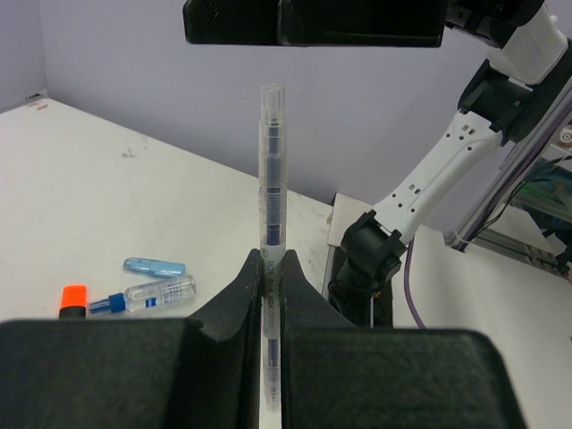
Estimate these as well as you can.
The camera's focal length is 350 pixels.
The point at (9,177) is how far from the camera? Roughly is fine. -> 0.56 m or so.
The point at (186,139) is how far from the camera? Roughly is fine. -> 0.82 m or so.
The point at (541,53) is how far from the camera? Roughly is fine. -> 0.37 m or so.
The point at (496,164) is how far from the camera? Roughly is fine. -> 0.72 m or so.
The point at (145,113) is how far from the camera? Roughly is fine. -> 0.80 m or so.
The point at (312,29) is how far from the camera? Roughly is fine. -> 0.10 m or so.
From this vantage point, how far off is the point at (333,278)? Roughly is fine. -> Close to 0.59 m.
How far apart are the point at (186,139) and the point at (145,113) in real space, point to point? Roughly is fine. -> Looks like 0.11 m.
